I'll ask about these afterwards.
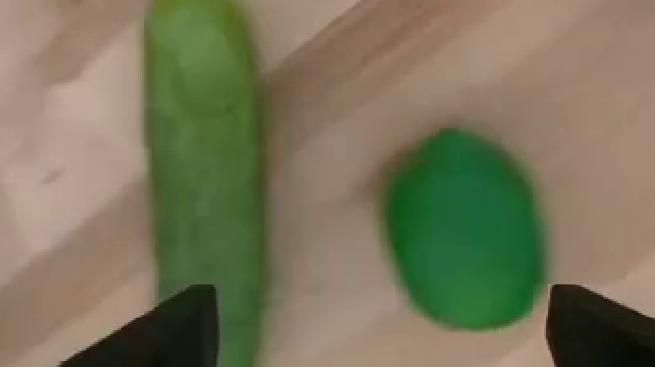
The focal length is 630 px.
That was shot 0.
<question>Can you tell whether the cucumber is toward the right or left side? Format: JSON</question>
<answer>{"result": "left"}</answer>
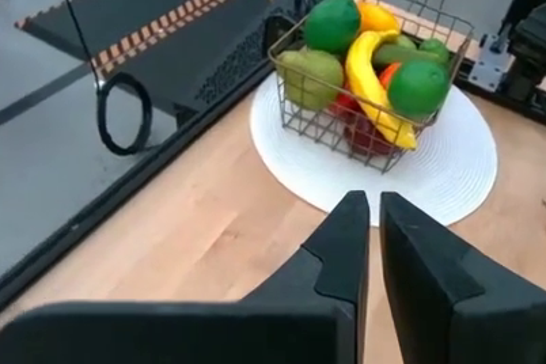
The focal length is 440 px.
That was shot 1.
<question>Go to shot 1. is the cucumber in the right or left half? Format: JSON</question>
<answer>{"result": "right"}</answer>
